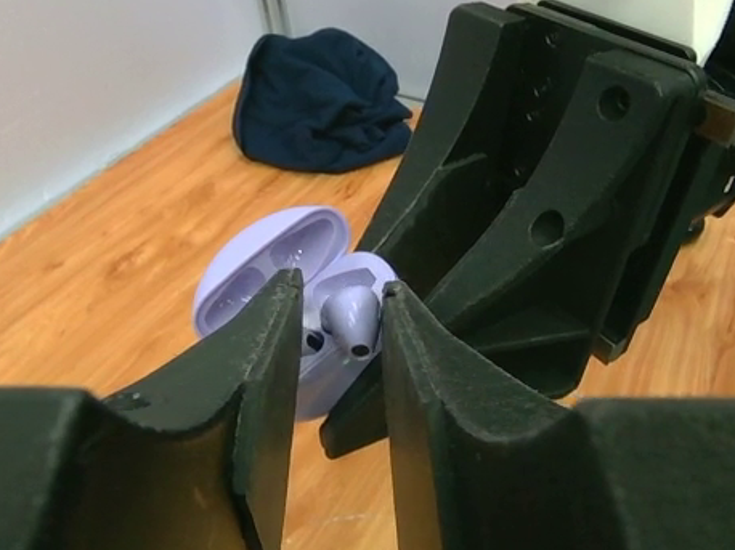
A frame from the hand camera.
Query: How far away is the lavender earbud at (352,313) from the hand's fingertips, in millimeters? Roughly is fine. Return JSON.
Result: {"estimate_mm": 7}
Query: Please report the distance between the lens and the lavender charging case at (305,238). Report lengths in millimeters. Roughly is fine. Return JSON.
Result: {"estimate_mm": 160}
Query: Relative to the gripper, how far over to the left or right is the lavender charging case at (305,238), in millimeters? Roughly is fine. Return JSON. Use signs: + is right.
Result: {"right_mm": -9}
